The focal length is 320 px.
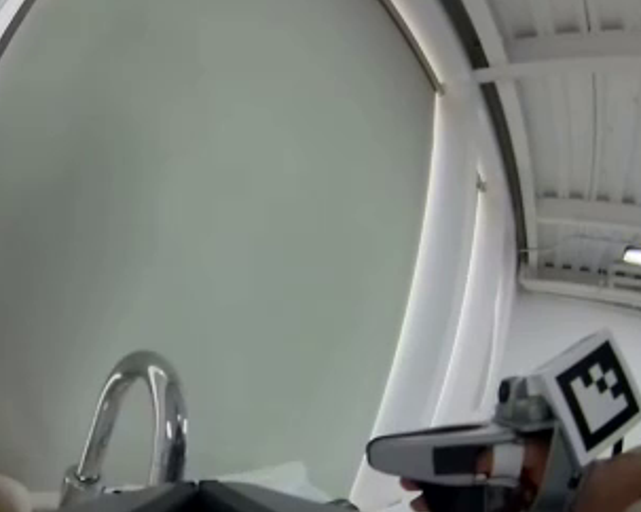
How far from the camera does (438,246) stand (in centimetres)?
153.5

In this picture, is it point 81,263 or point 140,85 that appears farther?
point 140,85

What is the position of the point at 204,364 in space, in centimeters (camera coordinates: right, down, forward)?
(-21.5, 20.9, 56.4)

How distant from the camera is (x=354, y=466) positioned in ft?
3.959

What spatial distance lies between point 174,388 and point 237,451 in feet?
1.986

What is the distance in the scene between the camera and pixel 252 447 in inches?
27.08

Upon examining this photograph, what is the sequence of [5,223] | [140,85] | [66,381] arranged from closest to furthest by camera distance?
[5,223] → [66,381] → [140,85]

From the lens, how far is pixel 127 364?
20.6 centimetres

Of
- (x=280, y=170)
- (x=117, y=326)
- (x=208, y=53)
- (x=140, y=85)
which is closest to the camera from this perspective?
(x=117, y=326)

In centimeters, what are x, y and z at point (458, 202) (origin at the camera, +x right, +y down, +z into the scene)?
(63.1, -25.3, 157.5)

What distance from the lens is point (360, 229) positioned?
1078 millimetres

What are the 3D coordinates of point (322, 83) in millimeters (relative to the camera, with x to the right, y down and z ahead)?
(31, -485, 925)

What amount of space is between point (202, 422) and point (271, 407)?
0.726ft

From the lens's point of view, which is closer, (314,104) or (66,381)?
(66,381)

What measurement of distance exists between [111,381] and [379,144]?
1.174 metres

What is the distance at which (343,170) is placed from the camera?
0.991 meters

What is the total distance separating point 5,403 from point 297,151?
80.3 cm

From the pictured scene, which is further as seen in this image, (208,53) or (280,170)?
(280,170)

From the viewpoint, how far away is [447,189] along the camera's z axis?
5.306 feet

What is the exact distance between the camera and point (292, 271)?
2.599 ft

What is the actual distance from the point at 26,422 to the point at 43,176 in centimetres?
37.3

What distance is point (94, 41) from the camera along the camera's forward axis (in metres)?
0.404

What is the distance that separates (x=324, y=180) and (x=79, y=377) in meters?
0.759
